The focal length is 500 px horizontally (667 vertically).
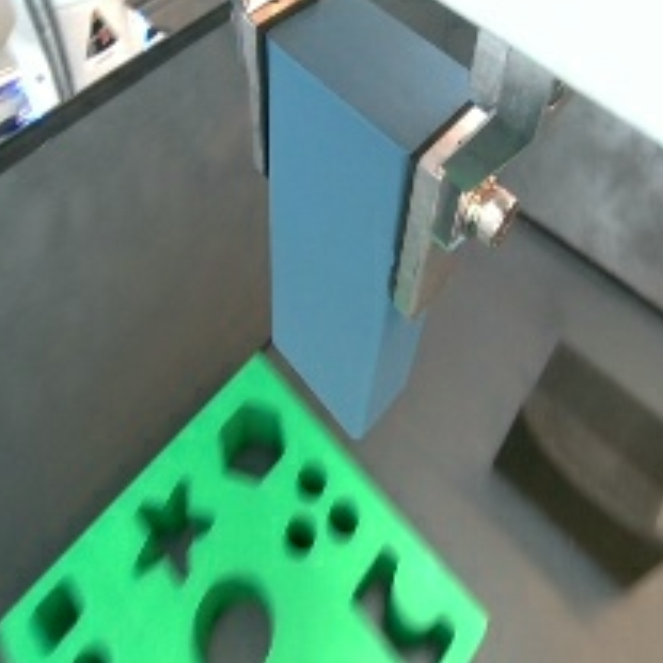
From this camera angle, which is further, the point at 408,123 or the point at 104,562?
the point at 104,562

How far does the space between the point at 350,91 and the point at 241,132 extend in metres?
0.363

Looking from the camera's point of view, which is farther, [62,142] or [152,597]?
[62,142]

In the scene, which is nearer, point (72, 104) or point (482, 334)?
point (72, 104)

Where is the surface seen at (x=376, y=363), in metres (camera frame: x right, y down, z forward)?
(0.014, 0.007, 0.158)

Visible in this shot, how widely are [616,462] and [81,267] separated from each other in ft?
1.507

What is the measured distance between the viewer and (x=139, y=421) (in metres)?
0.414

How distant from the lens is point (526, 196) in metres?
0.567

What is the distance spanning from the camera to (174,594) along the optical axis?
334 mm

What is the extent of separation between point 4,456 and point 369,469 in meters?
0.283

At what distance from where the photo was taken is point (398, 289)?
0.448 ft

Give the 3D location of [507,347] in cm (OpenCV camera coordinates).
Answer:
(17.2, 1.2, 49.7)

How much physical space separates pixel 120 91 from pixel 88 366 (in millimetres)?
169

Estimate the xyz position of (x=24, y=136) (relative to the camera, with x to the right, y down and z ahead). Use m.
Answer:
(-0.240, -0.115, 0.378)

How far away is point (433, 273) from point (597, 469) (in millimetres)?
375

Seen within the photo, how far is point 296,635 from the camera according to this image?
32.6cm

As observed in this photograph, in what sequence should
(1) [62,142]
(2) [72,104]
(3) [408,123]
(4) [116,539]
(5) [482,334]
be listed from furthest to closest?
(5) [482,334], (2) [72,104], (1) [62,142], (4) [116,539], (3) [408,123]

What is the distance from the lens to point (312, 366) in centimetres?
19.1

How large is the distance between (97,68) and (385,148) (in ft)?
1.709

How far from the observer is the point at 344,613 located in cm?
33.3

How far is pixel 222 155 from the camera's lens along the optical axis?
44.8 centimetres

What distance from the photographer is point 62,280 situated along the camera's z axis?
375 mm

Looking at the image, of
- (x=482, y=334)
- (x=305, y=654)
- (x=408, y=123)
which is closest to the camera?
(x=408, y=123)
